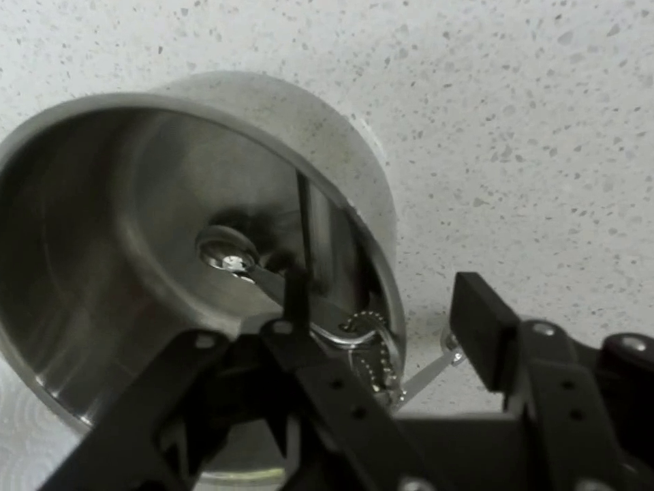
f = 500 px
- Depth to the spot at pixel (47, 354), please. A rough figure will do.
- I'd say 22 cm.
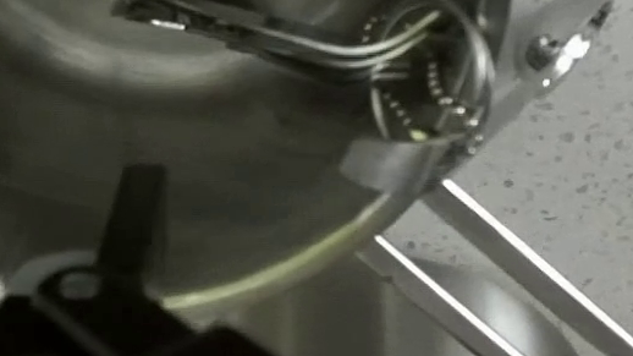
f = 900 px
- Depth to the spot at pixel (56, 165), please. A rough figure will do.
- I'd say 25 cm.
